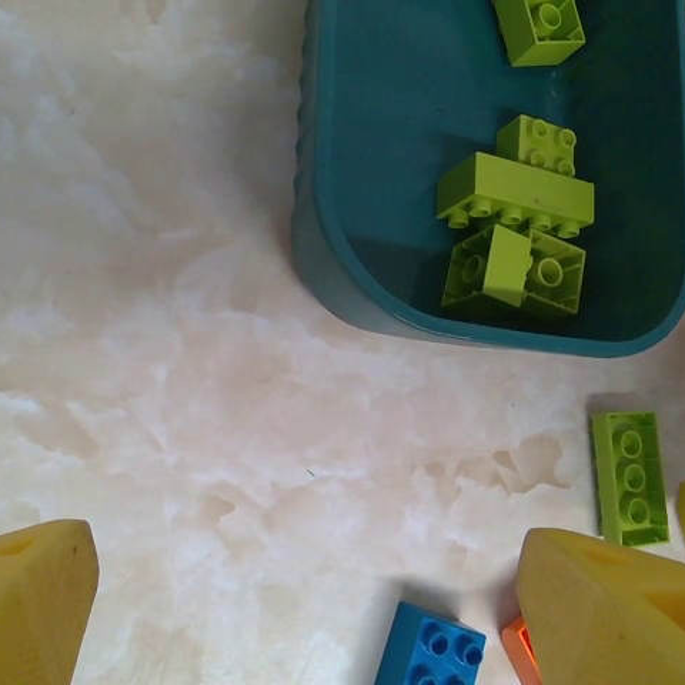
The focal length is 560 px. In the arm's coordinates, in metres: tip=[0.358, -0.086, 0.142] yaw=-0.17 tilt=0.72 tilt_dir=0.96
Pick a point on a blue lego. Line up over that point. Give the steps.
Blue lego: pixel (433, 650)
Where the gripper would land: (188, 493)
Gap right in the image ≈ 0.093 m
Gap up in the image ≈ -0.059 m
Image right, in the arm's axes = (cos(yaw), sin(yaw)) = (cos(-0.17), sin(-0.17)) = (0.986, -0.169)
Image up, in the arm's axes = (-sin(yaw), cos(yaw)) = (0.169, 0.986)
Move = gap right × image right + gap up × image up = 0.093 × (0.986, -0.169) + (-0.059) × (0.169, 0.986) = (0.082, -0.074) m
Goal = tip + move = (0.358, -0.086) + (0.082, -0.074) = (0.440, -0.160) m
Distance to move = √(0.082² + (-0.074)²) = 0.110 m
Already lined up (within 0.02 m)? 0.110 ≥ 0.02, so no
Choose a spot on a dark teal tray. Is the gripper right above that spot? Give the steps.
Dark teal tray: pixel (410, 86)
Where the gripper would land: (188, 493)
Gap right in the image ≈ 0.094 m
Gap up in the image ≈ 0.189 m
Image right, in the arm's axes = (cos(yaw), sin(yaw)) = (cos(-0.17), sin(-0.17)) = (0.986, -0.169)
Image up, in the arm's axes = (-sin(yaw), cos(yaw)) = (0.169, 0.986)
Move = gap right × image right + gap up × image up = 0.094 × (0.986, -0.169) + 0.189 × (0.169, 0.986) = (0.125, 0.170) m
Goal = tip + move = (0.358, -0.086) + (0.125, 0.170) = (0.483, 0.084) m
Distance to move = √(0.125² + 0.170²) = 0.211 m
Lined up (within 0.02 m)? 0.211 ≥ 0.02, so no
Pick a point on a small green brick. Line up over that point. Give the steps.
Small green brick: pixel (625, 438)
Where the gripper would land: (188, 493)
Gap right in the image ≈ 0.208 m
Gap up in the image ≈ 0.024 m
Image right, in the arm's axes = (cos(yaw), sin(yaw)) = (cos(-0.17), sin(-0.17)) = (0.986, -0.169)
Image up, in the arm's axes = (-sin(yaw), cos(yaw)) = (0.169, 0.986)
Move = gap right × image right + gap up × image up = 0.208 × (0.986, -0.169) + 0.024 × (0.169, 0.986) = (0.209, -0.011) m
Goal = tip + move = (0.358, -0.086) + (0.209, -0.011) = (0.567, -0.097) m
Distance to move = √(0.209² + (-0.011)²) = 0.209 m
Already lined up (within 0.02 m)? 0.209 ≥ 0.02, so no
